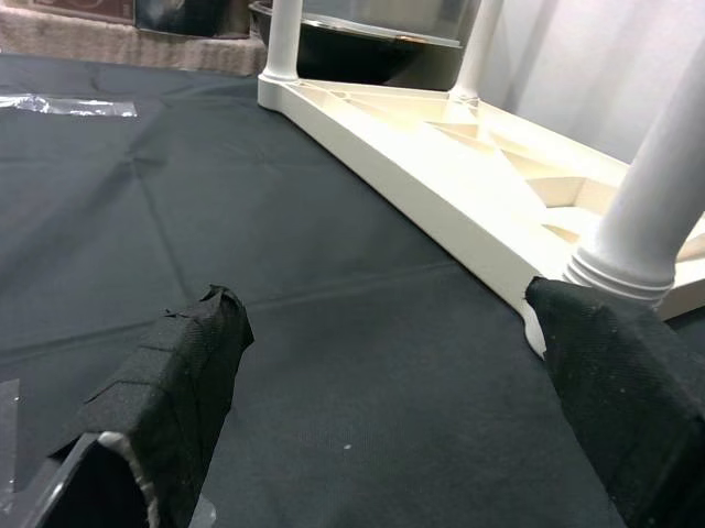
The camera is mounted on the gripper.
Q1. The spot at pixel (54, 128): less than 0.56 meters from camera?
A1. yes

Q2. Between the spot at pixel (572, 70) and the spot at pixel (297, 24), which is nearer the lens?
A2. the spot at pixel (297, 24)

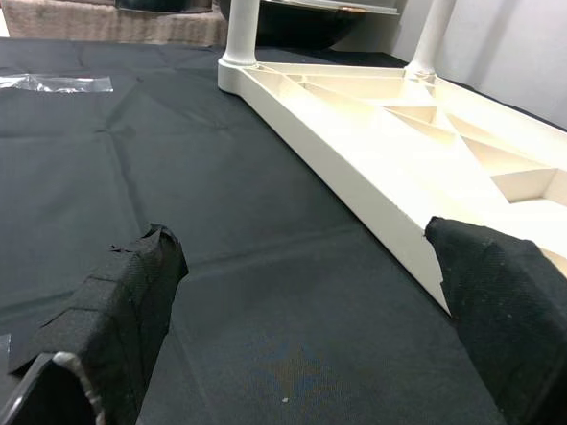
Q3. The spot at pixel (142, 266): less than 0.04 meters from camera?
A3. no

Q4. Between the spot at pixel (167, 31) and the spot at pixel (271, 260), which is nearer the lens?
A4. the spot at pixel (271, 260)

